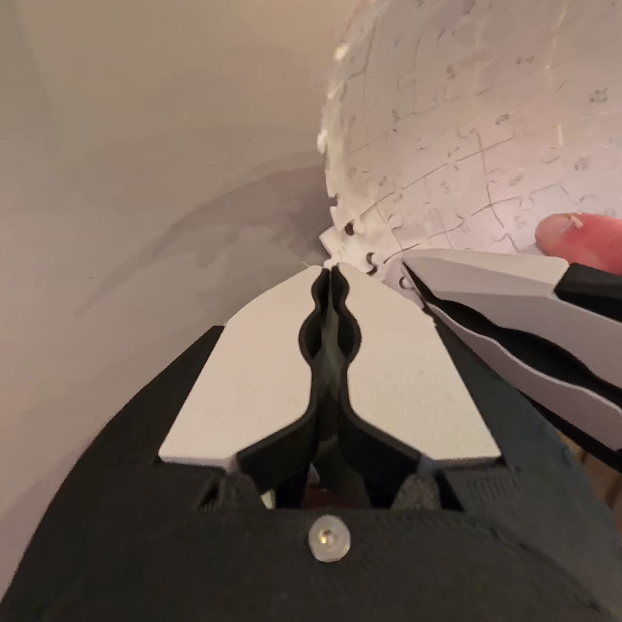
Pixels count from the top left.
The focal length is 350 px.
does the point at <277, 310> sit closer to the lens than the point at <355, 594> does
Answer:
No.
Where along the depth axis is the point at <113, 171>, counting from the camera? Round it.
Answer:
~0.13 m.
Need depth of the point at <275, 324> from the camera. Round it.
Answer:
~0.10 m.
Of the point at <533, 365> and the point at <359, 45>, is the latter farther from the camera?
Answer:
No.
